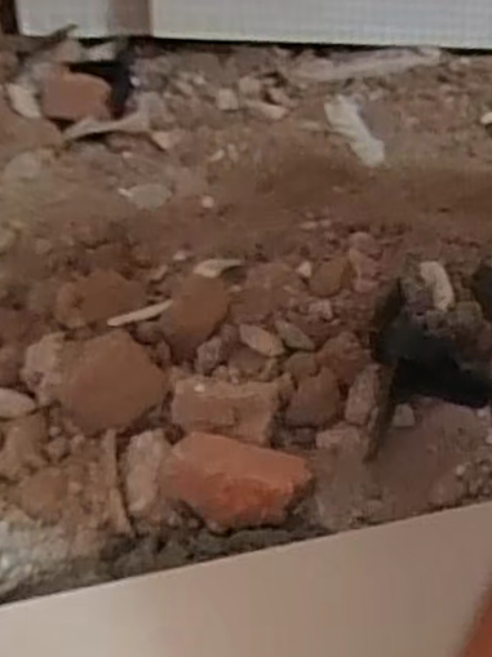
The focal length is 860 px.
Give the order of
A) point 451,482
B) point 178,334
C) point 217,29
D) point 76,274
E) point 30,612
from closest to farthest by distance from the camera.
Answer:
1. point 30,612
2. point 451,482
3. point 178,334
4. point 76,274
5. point 217,29

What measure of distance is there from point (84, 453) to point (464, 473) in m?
0.249

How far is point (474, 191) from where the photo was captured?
0.765 metres

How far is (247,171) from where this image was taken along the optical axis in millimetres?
823

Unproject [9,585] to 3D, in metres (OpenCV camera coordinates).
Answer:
(-0.136, 0.149, 0.496)

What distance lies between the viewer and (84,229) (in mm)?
748

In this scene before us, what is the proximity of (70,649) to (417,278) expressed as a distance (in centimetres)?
38.7

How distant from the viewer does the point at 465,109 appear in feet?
2.888

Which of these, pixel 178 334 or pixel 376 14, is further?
pixel 376 14

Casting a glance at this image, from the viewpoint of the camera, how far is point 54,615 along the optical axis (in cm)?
43.4

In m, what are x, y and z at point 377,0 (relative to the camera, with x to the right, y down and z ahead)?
(0.145, -0.359, 0.952)

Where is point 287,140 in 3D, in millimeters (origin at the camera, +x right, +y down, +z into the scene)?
(40, -181, 835)

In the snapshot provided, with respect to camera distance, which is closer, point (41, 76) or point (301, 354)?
point (301, 354)

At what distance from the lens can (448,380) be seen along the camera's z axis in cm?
57.4

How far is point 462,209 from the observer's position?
0.744m

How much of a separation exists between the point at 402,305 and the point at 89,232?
279 millimetres

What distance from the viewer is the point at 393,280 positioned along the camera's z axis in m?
0.653

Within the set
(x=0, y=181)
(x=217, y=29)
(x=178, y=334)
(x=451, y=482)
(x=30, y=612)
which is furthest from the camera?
(x=217, y=29)

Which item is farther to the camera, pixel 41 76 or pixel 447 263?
pixel 41 76

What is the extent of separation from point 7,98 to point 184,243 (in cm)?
28.4

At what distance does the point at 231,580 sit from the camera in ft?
1.482

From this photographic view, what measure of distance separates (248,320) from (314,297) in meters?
0.058

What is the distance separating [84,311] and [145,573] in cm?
26.1
